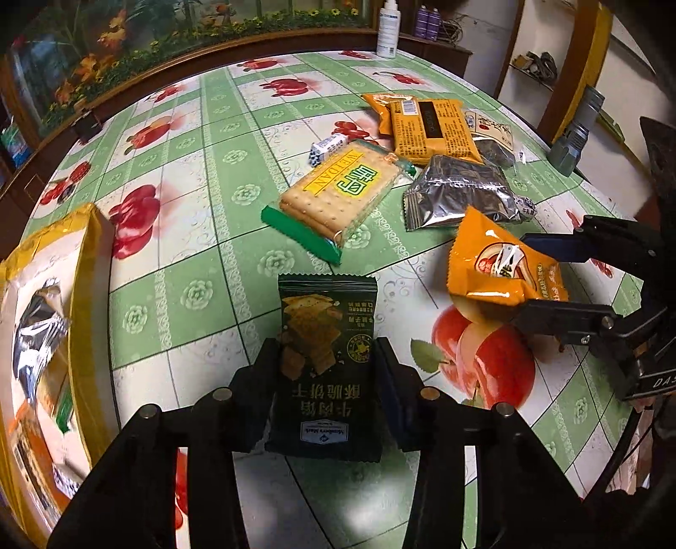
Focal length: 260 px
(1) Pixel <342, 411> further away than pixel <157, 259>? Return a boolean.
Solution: false
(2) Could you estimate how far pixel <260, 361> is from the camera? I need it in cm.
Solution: 10.1 cm
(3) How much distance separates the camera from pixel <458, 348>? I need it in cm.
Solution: 12.7 cm
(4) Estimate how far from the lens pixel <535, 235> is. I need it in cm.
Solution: 12.4 cm
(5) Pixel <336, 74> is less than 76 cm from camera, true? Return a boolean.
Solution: true
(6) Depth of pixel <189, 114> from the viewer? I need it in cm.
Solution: 27.2 cm
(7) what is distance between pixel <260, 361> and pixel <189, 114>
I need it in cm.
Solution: 35.0 cm
